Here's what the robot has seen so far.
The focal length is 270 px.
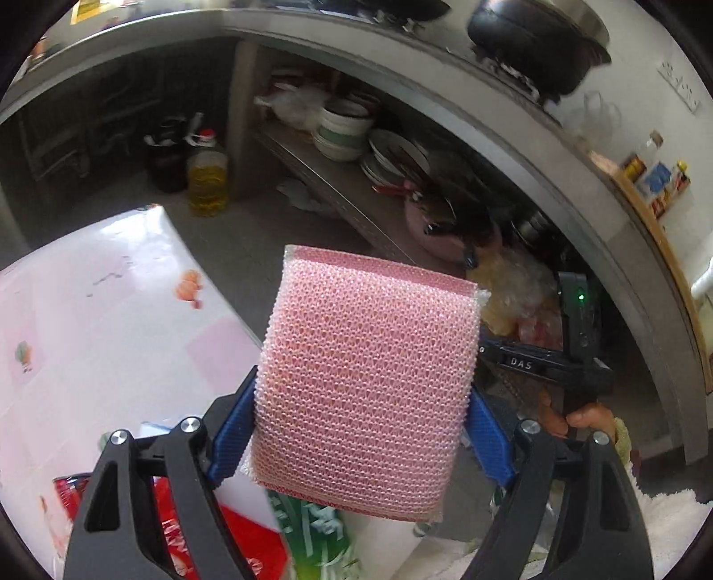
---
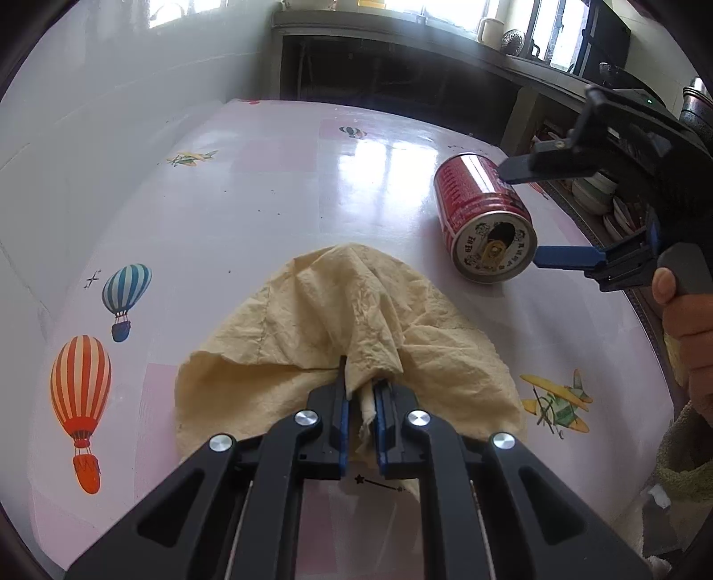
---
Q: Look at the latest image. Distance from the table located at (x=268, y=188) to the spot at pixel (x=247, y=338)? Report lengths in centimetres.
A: ~17 cm
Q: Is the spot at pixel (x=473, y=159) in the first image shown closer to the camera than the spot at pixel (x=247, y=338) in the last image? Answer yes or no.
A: no
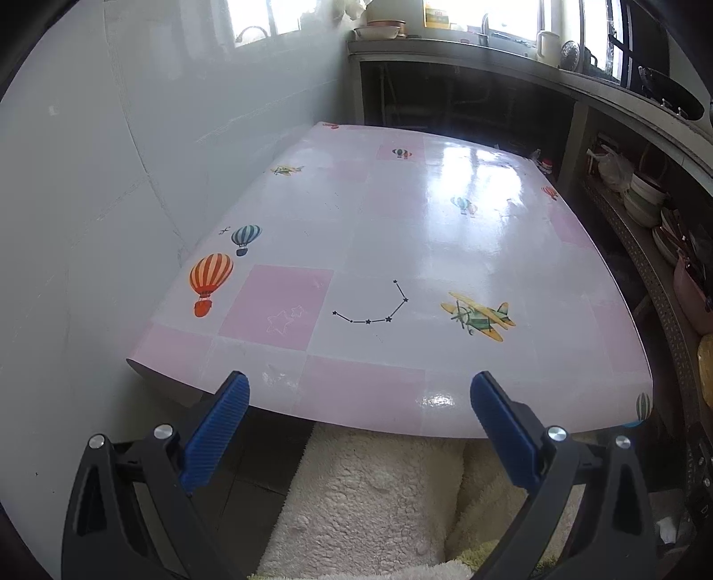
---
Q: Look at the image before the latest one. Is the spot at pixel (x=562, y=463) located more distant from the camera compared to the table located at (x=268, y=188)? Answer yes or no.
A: no
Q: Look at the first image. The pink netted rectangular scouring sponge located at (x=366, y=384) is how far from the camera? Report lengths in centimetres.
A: ~10 cm
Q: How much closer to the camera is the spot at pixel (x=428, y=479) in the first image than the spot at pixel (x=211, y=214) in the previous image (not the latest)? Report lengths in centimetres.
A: 11 cm
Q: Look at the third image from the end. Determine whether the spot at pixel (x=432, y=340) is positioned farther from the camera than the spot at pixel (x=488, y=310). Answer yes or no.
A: no
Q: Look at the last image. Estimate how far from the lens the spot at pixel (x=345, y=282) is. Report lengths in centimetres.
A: ~26 cm
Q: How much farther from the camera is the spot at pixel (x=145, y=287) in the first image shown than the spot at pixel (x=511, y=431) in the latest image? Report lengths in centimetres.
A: 20 cm
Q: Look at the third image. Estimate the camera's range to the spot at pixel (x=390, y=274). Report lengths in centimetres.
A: ~27 cm
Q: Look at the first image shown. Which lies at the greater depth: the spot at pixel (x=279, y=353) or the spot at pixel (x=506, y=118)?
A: the spot at pixel (x=506, y=118)
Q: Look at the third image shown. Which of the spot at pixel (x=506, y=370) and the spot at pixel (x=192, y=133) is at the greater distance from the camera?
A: the spot at pixel (x=192, y=133)
